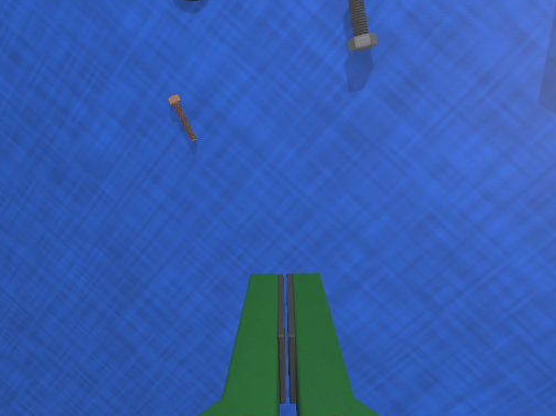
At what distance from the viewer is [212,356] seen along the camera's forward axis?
0.272m

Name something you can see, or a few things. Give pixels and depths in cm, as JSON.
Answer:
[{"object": "bolt", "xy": [181, 114], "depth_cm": 22.6}]

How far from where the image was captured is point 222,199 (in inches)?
9.45

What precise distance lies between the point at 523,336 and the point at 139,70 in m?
0.269

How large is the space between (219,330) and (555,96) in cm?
23.3

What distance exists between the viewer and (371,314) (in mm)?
240

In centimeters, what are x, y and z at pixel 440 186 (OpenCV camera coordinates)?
(8.8, -1.2, 21.3)

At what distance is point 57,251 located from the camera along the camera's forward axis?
275 millimetres

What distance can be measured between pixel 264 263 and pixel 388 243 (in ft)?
0.248

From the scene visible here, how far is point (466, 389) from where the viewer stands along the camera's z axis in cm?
24.0

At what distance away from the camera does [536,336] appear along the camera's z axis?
22.4cm

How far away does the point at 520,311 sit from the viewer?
0.222 m

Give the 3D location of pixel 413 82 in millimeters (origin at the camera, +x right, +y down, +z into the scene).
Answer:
(70, -65, 202)

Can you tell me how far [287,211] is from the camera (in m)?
0.234

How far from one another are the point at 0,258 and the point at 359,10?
0.969 ft
